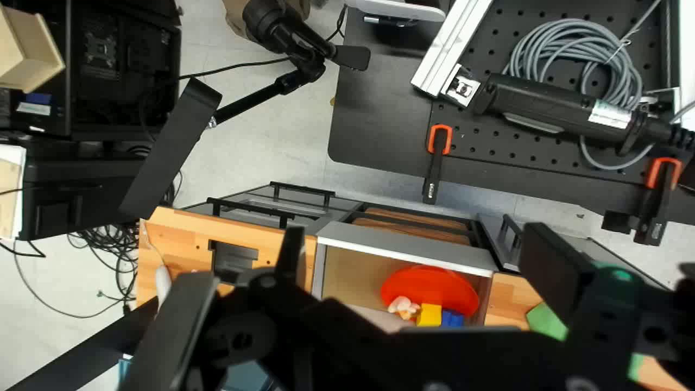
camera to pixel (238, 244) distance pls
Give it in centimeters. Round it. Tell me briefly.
The distance between the lens and pixel (238, 244) is 83 cm.

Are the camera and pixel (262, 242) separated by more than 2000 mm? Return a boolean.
false

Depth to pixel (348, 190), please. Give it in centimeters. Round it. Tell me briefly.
Pixel (348, 190) lies at roughly 141 cm from the camera.

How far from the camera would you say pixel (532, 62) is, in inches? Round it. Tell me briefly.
Pixel (532, 62) is at a depth of 20 in.

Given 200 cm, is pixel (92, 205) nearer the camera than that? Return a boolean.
true

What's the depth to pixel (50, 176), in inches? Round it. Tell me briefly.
The range from the camera to pixel (50, 176) is 47 in.

